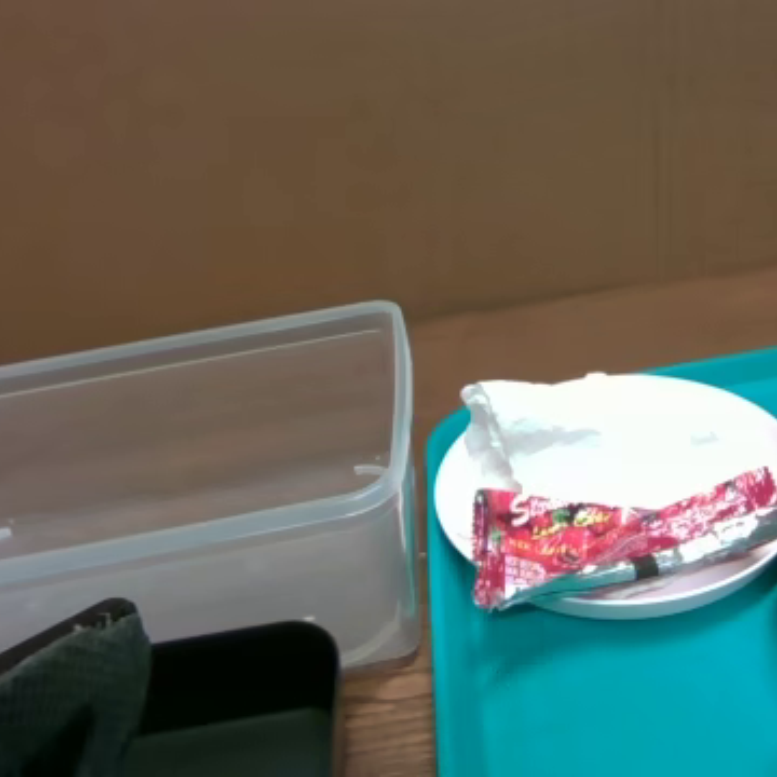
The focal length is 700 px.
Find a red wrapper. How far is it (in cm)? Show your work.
Position in the image: (549, 540)
Opposite edges: (474, 550), (749, 529)
Apparent size = √((749 − 474)² + (550 − 529)²) = 276 px
Real size ≈ 11.4 cm
Depth = focal length × real size / apparent size = 700 × 11.4 / 276 = 28.9 cm
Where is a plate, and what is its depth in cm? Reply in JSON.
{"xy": [758, 443], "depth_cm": 36.7}
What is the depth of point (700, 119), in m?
0.552
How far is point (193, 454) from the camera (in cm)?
43.0
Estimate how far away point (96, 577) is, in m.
0.239
